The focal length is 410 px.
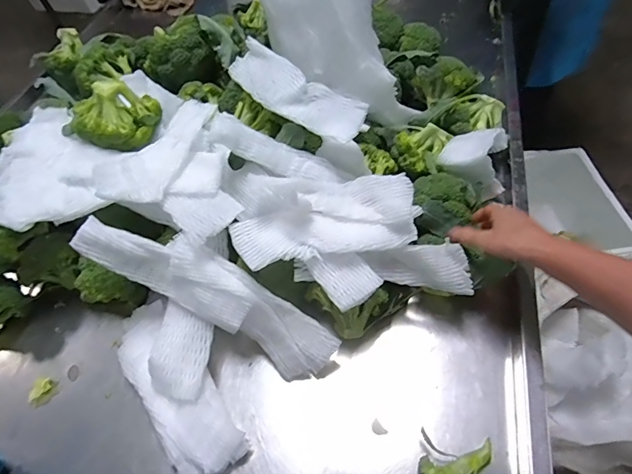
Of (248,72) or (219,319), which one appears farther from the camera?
(248,72)

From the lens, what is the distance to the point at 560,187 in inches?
63.79

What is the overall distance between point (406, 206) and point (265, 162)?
0.630 ft

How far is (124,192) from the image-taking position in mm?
522

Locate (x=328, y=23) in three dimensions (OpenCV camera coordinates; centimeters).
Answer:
(1.8, -32.5, 62.1)

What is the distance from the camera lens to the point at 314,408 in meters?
0.537

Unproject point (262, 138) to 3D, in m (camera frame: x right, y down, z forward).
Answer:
(-0.070, -0.129, 0.533)

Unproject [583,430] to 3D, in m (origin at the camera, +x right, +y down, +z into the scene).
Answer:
(0.471, 0.341, 0.718)

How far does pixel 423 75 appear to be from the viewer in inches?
30.33

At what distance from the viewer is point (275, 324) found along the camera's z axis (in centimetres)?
52.6

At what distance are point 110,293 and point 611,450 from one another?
69.2cm

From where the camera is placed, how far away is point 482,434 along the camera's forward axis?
0.494 metres

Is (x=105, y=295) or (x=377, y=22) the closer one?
(x=105, y=295)

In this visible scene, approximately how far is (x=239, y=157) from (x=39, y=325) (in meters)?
0.422

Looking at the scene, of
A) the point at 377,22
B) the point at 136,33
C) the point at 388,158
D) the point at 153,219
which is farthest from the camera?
the point at 136,33

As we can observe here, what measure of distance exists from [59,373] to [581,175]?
1.713 metres

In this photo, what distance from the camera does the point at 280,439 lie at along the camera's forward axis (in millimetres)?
509

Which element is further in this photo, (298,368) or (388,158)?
(388,158)

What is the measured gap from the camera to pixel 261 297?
0.514m

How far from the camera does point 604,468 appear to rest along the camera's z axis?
50.5 cm

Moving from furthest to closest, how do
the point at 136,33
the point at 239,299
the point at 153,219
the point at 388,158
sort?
1. the point at 136,33
2. the point at 388,158
3. the point at 153,219
4. the point at 239,299

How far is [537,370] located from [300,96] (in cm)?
46.2

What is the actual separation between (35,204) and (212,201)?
0.241 m
